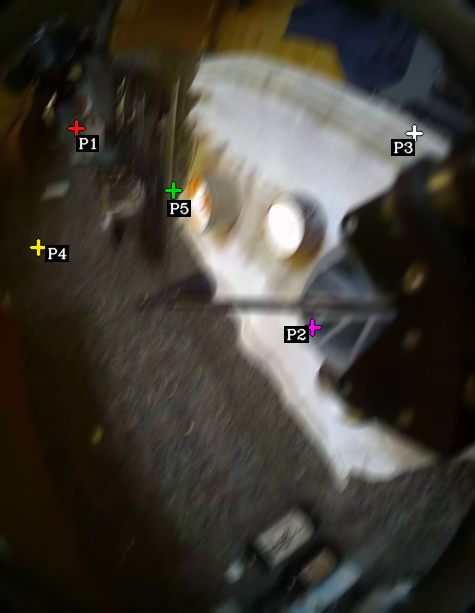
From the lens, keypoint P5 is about 53.4 cm away.
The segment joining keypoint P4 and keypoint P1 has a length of 69.9 cm.
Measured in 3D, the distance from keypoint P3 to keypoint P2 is 16.8 cm.
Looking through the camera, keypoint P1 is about 25.6 cm away.
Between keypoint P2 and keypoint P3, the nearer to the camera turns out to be keypoint P2.
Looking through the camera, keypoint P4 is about 73.7 cm away.
